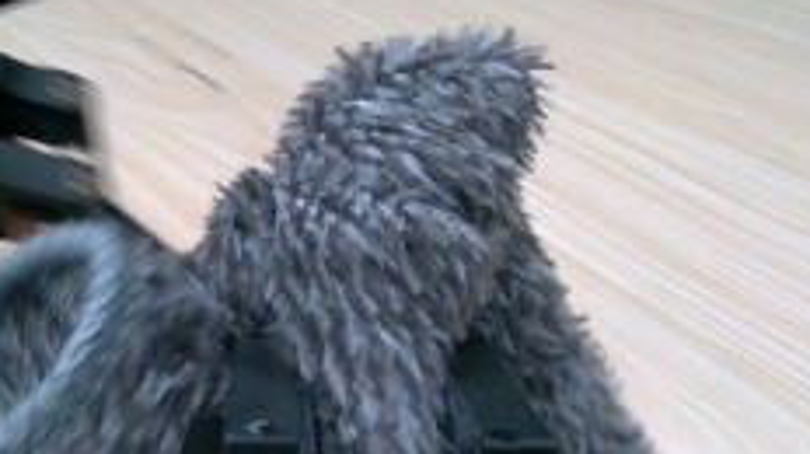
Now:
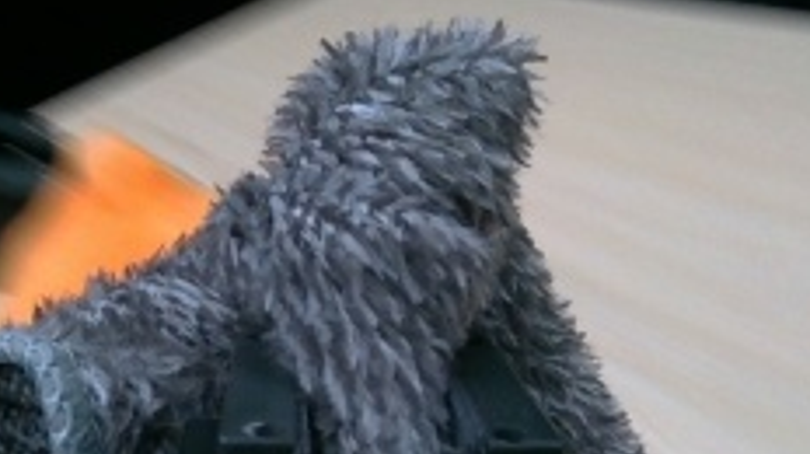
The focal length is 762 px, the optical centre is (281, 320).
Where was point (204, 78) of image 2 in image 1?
out of view
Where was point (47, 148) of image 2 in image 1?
moved
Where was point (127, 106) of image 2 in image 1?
out of view
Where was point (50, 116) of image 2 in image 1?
out of view
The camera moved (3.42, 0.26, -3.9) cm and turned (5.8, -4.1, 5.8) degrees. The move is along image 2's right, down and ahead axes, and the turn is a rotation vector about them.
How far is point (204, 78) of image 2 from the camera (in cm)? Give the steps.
Match in image 1: out of view, so can't triangulate
Depth ≈ 57.3 cm
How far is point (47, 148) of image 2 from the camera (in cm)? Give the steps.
Match in image 1: it moved, so can't triangulate
Depth ≈ 23.2 cm
